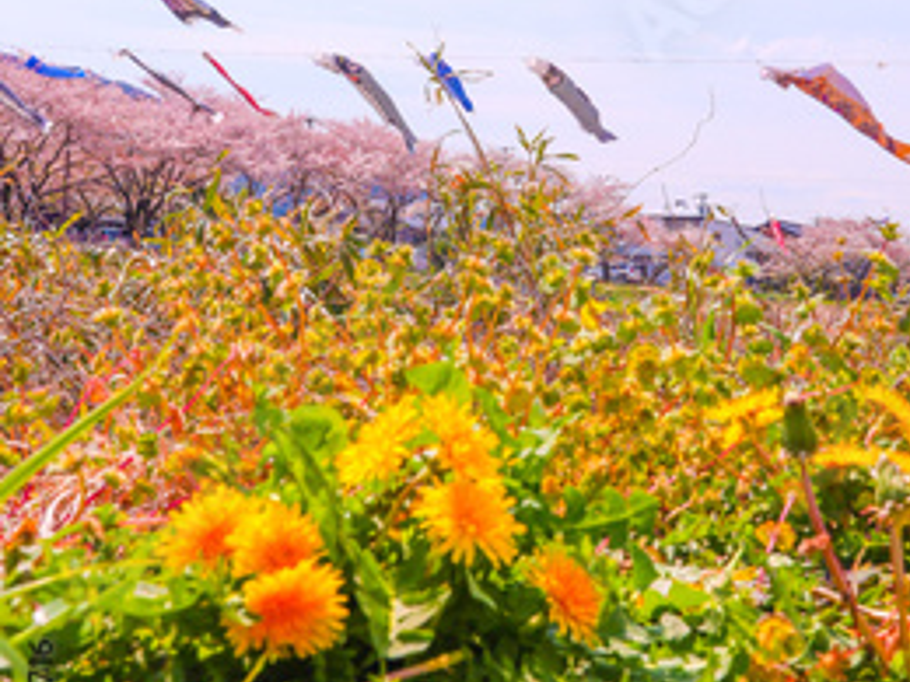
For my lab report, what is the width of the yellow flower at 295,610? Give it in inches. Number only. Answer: 1.5
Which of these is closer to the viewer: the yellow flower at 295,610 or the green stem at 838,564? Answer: yellow flower
